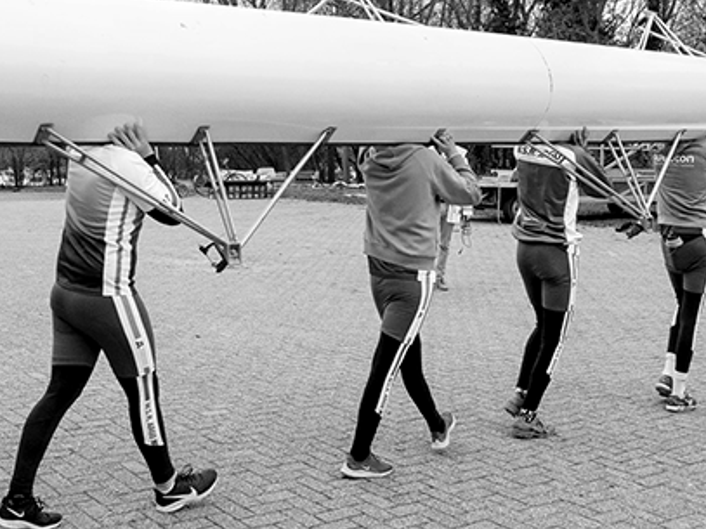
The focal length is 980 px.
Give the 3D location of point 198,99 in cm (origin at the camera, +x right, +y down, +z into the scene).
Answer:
(-63, -67, 393)

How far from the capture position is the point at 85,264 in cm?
384

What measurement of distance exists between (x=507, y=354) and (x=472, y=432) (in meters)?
2.45

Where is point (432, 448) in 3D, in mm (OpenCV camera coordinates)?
(415, 983, 5411)

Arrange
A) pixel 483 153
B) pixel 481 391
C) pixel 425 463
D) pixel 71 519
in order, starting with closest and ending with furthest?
pixel 71 519 → pixel 425 463 → pixel 481 391 → pixel 483 153

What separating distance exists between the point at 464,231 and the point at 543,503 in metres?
8.98

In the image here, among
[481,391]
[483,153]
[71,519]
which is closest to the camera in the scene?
[71,519]

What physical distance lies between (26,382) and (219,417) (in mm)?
1551

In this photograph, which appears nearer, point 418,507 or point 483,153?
point 418,507

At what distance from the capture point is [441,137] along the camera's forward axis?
492 centimetres

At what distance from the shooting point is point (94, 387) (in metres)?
6.34

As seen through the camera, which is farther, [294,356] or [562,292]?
[294,356]

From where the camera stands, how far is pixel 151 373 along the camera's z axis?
401cm

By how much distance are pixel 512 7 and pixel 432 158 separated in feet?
84.3

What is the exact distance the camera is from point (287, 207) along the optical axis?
1048 inches

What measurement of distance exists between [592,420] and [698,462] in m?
0.86

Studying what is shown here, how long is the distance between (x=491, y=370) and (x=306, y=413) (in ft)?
6.53

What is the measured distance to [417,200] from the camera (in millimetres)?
4820

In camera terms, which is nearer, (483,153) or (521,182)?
(521,182)

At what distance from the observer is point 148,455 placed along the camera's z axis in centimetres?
417

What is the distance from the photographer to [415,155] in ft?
15.9

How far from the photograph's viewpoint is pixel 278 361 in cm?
759

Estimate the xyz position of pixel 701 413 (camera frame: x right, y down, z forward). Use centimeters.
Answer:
(212, 91, 642)
